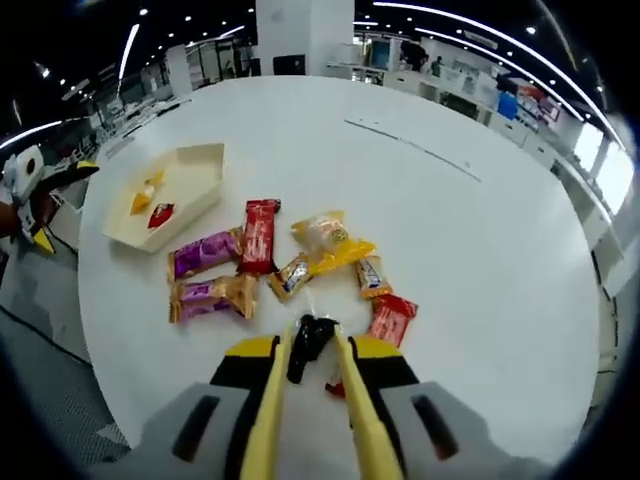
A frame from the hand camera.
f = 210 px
- Calculate the distance from the small black-wrapped candy at x=303, y=346 to the tray at x=190, y=172. Measure in cm.
- 30.0 cm
- Compare the depth of the white round table at x=450, y=250 and the tray at x=190, y=172. Which is farther?
- the tray
- Of the red packet at x=393, y=318 and the red bar at x=258, y=235, which lies nearer to the camera?
- the red packet
